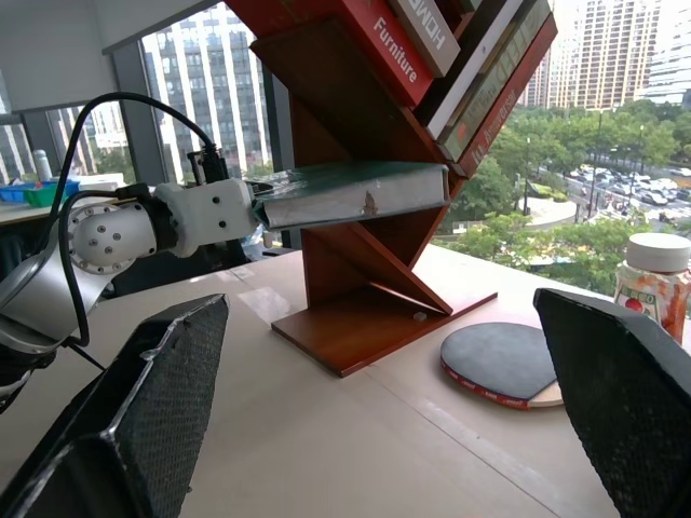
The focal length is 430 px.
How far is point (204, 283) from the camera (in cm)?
72.9
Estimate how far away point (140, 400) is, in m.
0.06
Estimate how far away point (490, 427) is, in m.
0.35
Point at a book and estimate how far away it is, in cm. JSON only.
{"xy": [347, 191], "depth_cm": 33.4}
